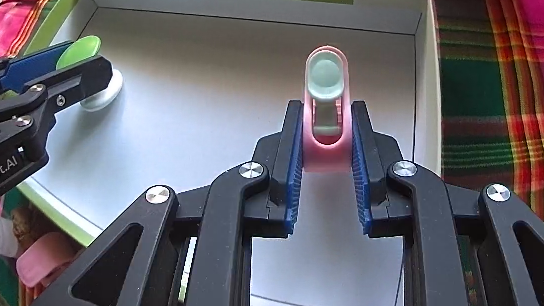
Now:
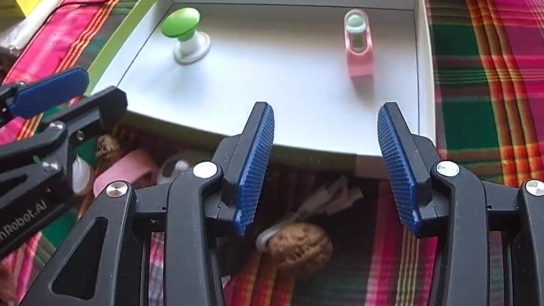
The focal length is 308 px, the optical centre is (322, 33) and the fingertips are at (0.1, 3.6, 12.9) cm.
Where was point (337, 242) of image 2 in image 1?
out of view
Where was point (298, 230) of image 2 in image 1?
out of view
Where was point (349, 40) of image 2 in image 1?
[311, 109]
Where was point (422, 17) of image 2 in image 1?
[429, 54]
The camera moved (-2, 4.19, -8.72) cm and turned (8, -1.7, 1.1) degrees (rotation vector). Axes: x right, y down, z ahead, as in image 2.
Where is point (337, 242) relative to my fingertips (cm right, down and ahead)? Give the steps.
Same point in image 1: out of view, so can't triangulate
Depth by eye ≈ 13.4 cm
Right of the camera ≈ 0.8 cm
Down from the camera ≈ 10.9 cm
From the fingertips = (right, down, depth) − fingertips = (0.8, 10.9, 13.4) − (0.1, 3.6, 12.9) = (0.7, 7.3, 0.5) cm
Is that point where the fingertips would close? no
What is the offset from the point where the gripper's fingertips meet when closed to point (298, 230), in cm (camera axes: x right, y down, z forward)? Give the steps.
Same point in image 1: out of view, so can't triangulate
Depth by eye ≈ 12.2 cm
Right of the camera ≈ -1.1 cm
Down from the camera ≈ 9.2 cm
From the fingertips = (right, down, depth) − fingertips = (-1.1, 9.2, 12.2) − (0.1, 3.6, 12.9) = (-1.2, 5.6, -0.7) cm
Is that point where the fingertips would close? no
